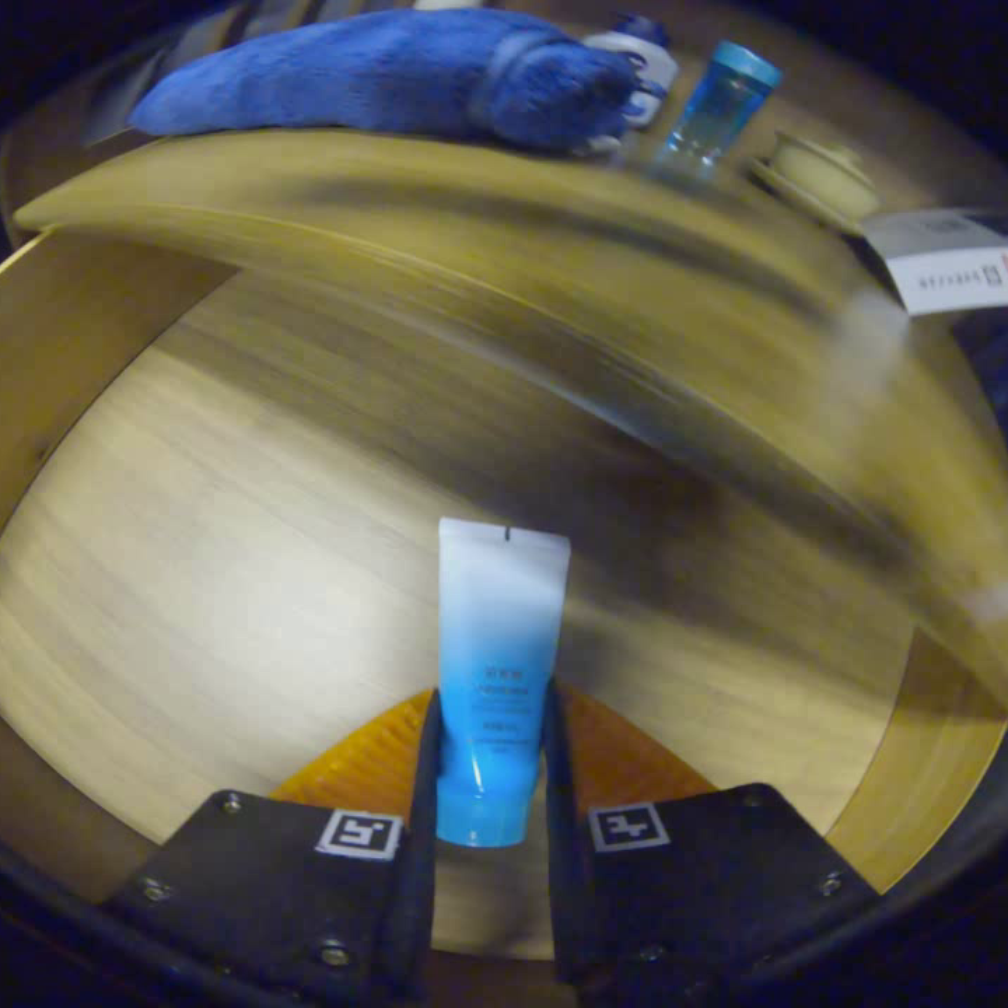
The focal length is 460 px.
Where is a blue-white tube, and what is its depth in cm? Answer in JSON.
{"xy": [492, 697], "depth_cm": 12.2}
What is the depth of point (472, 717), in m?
0.121
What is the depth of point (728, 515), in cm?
19.0
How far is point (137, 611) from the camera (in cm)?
13.6
